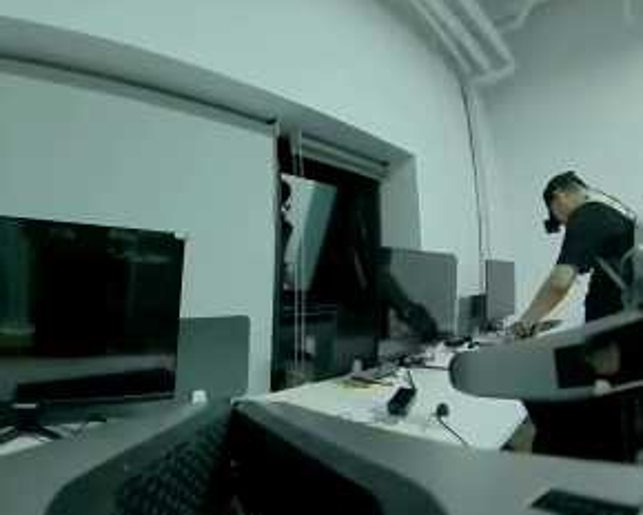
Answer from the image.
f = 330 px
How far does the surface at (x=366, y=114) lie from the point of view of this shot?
158 cm
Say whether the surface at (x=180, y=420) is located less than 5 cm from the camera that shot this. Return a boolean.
false
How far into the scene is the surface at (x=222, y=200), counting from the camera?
114 cm
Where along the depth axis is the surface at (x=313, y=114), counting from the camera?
133 cm
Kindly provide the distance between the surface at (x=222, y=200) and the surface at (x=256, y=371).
64 cm
